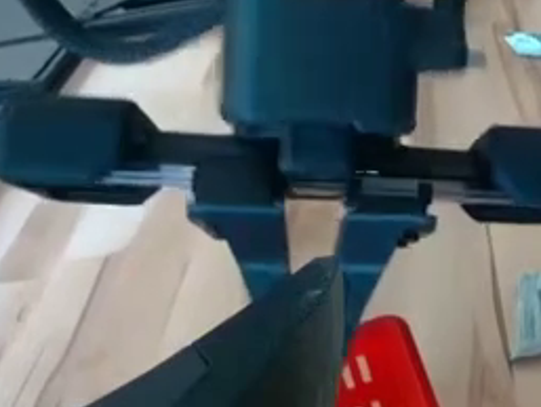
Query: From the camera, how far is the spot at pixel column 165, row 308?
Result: 39.3 centimetres
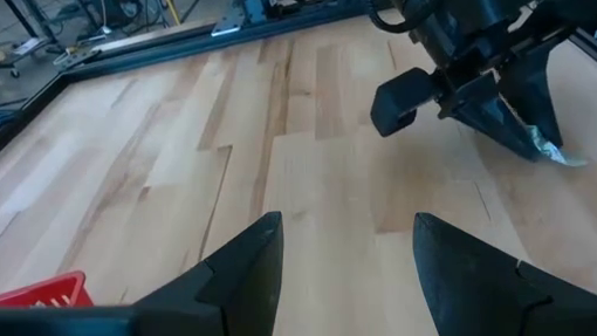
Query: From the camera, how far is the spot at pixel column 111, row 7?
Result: 331.1 centimetres
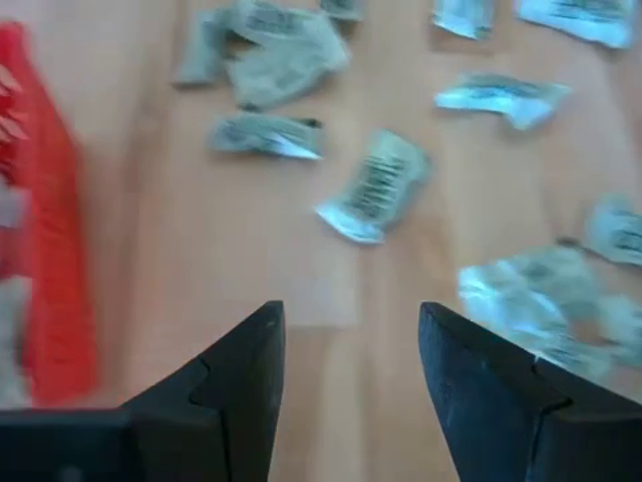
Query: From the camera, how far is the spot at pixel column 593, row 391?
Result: 6.3 centimetres
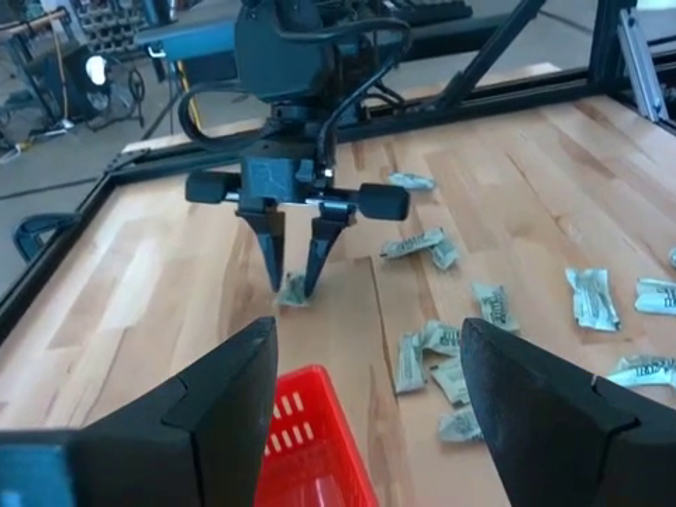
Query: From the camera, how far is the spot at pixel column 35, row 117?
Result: 365.1 centimetres
